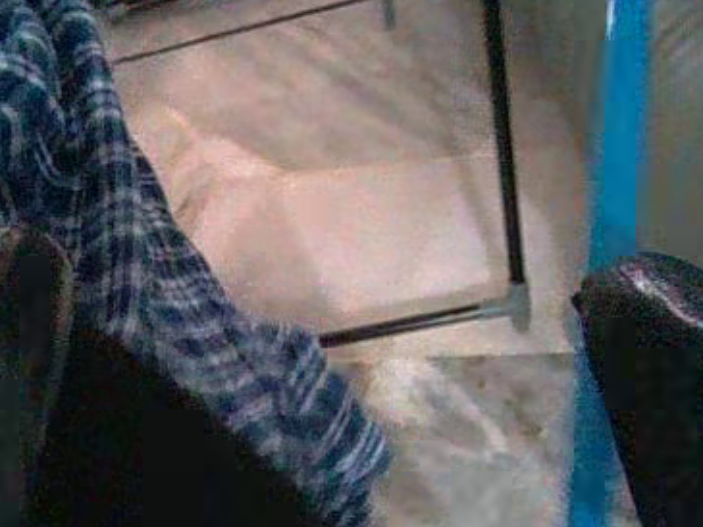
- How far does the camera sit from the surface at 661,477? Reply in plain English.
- The surface at 661,477 is at a depth of 0.085 metres.
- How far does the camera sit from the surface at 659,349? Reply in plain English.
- The surface at 659,349 is at a depth of 0.085 metres.
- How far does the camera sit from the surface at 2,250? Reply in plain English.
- The surface at 2,250 is at a depth of 0.084 metres.
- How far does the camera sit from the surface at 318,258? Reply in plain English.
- The surface at 318,258 is at a depth of 0.986 metres.
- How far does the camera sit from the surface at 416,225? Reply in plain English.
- The surface at 416,225 is at a depth of 0.995 metres.
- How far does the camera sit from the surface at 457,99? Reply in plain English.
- The surface at 457,99 is at a depth of 1.109 metres.
